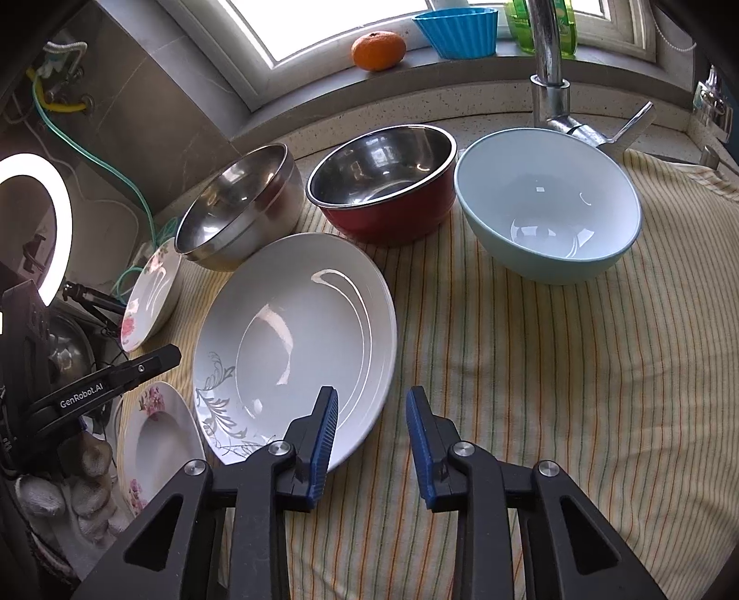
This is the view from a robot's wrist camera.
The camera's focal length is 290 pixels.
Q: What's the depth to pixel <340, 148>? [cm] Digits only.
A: 21.3
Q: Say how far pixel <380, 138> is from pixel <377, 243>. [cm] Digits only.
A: 10.3
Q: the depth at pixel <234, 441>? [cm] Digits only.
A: 17.6
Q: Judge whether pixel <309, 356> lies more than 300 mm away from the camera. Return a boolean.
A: False
